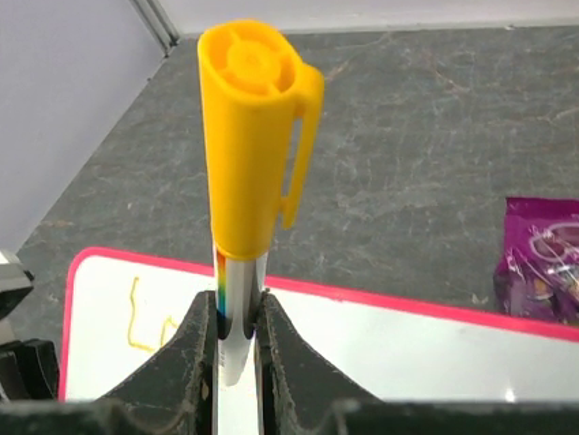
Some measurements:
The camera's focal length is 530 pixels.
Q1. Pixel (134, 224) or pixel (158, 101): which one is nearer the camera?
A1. Going with pixel (134, 224).

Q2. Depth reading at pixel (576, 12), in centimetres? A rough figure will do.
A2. I'd say 59 centimeters.

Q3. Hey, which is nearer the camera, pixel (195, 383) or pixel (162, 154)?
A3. Pixel (195, 383), by the look of it.

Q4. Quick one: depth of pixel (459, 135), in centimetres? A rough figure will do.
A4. About 54 centimeters.

